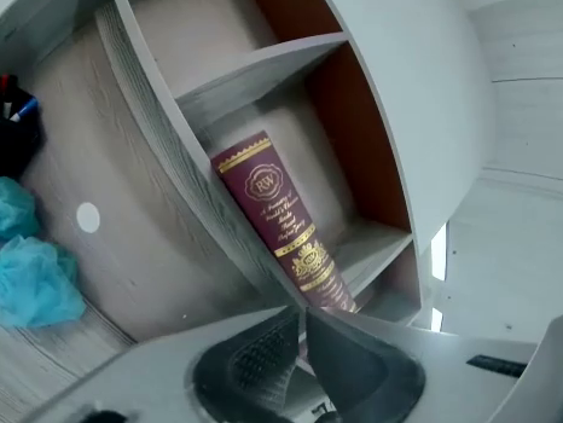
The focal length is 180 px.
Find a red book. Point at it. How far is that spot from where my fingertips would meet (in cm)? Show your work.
Where the fingertips would meet: pixel (317, 301), depth ≈ 11.0 cm
Red book: pixel (251, 169), depth ≈ 11.8 cm
Ahead = object depth - fingertip depth = 11.8 - 11.0 = 0.8 cm
Right of the fingertips ≈ -4.4 cm
Down from the fingertips ≈ -8.6 cm
Distance = √(ahead² + right² + down²) = √(0.8² + (-4.4)² + (-8.6)²) = 9.7 cm
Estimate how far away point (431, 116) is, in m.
0.471
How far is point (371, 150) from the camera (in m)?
0.255
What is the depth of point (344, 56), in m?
0.181
